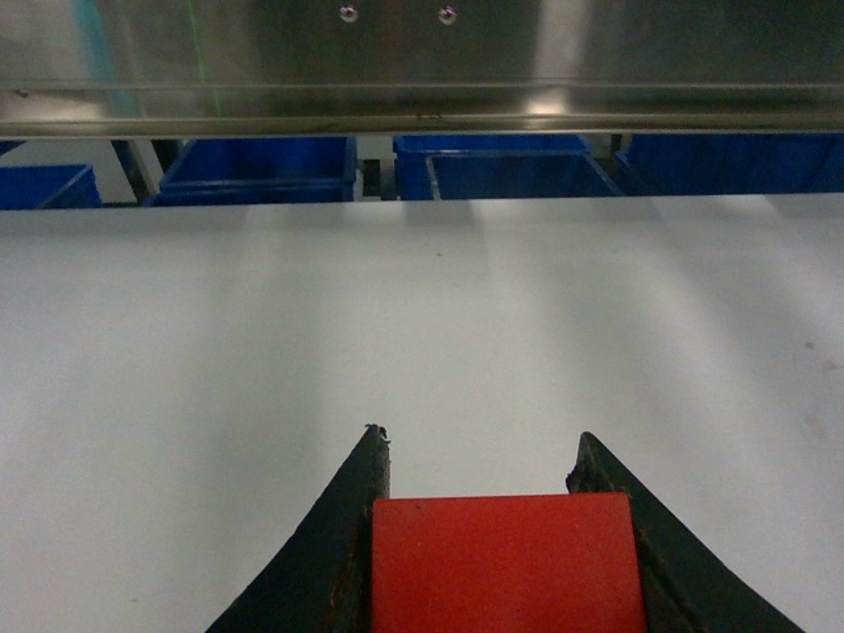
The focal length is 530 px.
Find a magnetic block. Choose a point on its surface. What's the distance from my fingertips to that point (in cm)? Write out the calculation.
Where the fingertips would meet: pixel (477, 447), depth: about 10.1 cm
Magnetic block: pixel (482, 563), depth: about 6.6 cm
Forward = object depth - fingertip depth = 6.6 - 10.1 = -3.5 cm
Right of the fingertips: about -0.3 cm
Down from the fingertips: about 0.7 cm
Distance = sqrt(forward^2 + right^2 + down^2) = sqrt((-3.5)^2 + (-0.3)^2 + 0.7^2) = 3.6 cm
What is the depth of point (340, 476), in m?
0.077
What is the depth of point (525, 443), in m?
0.288
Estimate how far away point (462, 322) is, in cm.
35.0
